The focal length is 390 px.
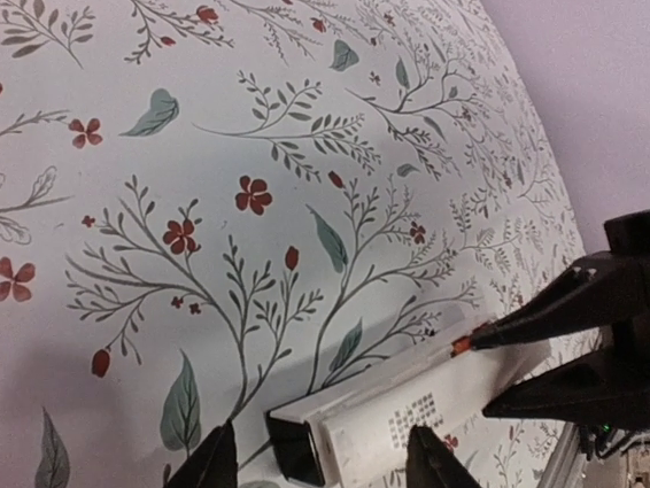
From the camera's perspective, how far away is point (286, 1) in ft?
0.65

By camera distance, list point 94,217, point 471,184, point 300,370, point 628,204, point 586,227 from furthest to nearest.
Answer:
point 586,227, point 628,204, point 471,184, point 300,370, point 94,217

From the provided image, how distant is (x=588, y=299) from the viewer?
128 mm

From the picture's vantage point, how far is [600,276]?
0.13 metres

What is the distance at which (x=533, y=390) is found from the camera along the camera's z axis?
153mm

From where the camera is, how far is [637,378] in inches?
4.77

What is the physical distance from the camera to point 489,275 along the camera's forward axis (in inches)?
10.41

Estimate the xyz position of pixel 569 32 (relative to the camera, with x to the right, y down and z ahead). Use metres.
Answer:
(0.396, -0.342, 0.488)

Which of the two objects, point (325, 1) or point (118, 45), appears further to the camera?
point (325, 1)

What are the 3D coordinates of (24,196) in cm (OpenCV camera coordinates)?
(-9.1, -1.4, 9.5)

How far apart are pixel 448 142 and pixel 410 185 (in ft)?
0.25

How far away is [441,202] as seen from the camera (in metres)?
0.24

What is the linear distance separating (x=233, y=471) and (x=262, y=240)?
0.09 m

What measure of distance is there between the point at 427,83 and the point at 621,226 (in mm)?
192

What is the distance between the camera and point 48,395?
0.284 ft

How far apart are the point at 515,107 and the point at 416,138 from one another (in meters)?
0.28

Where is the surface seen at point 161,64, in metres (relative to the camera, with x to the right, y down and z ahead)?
(-0.065, -0.072, 0.137)

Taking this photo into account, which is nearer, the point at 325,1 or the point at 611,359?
the point at 611,359

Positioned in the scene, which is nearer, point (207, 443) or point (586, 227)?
point (207, 443)

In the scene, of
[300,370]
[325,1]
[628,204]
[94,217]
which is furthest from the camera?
[628,204]

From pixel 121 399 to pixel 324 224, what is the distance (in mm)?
109

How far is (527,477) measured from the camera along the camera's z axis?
0.813 ft

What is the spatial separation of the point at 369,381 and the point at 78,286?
0.348 feet
